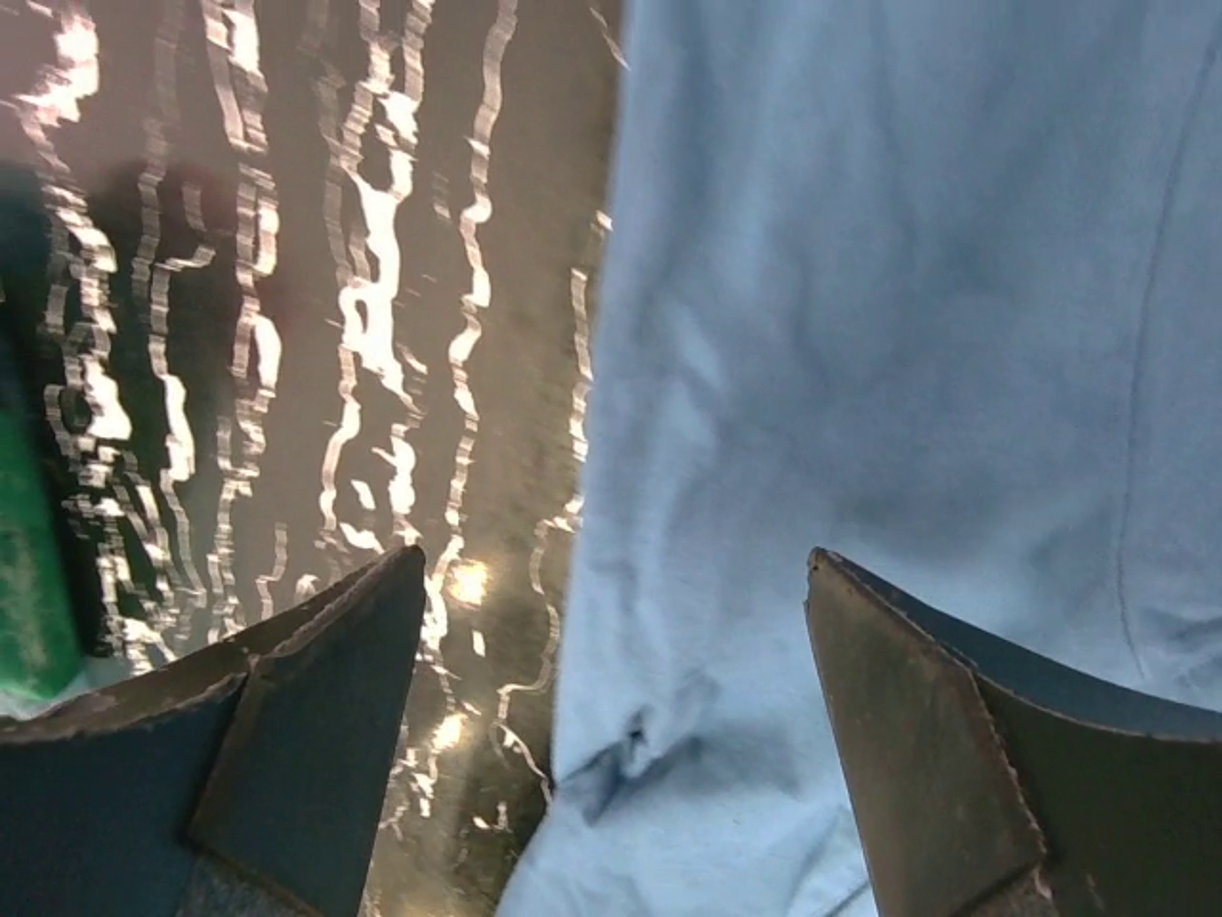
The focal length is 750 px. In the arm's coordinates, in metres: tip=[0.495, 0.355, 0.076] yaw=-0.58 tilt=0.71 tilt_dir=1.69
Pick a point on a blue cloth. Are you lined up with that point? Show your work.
Blue cloth: at (909, 323)
Where the gripper would land if lowered vertically: (707, 483)
Gap right in the image: about 0.043 m
Gap up in the image: about 0.042 m
Image right, in the arm's axes = (cos(yaw), sin(yaw)) = (cos(-0.58), sin(-0.58)) = (0.836, -0.548)
Image up, in the arm's axes = (-sin(yaw), cos(yaw)) = (0.548, 0.836)
Move = gap right * image right + gap up * image up = 0.043 * (0.836, -0.548) + 0.042 * (0.548, 0.836) = (0.059, 0.012) m
New position = tip + move = (0.495, 0.355) + (0.059, 0.012) = (0.554, 0.367) m
Length of the move = sqrt(0.059^2 + 0.012^2) = 0.060 m
Lined up (within 0.02 m)? 0.060 >= 0.02, so no
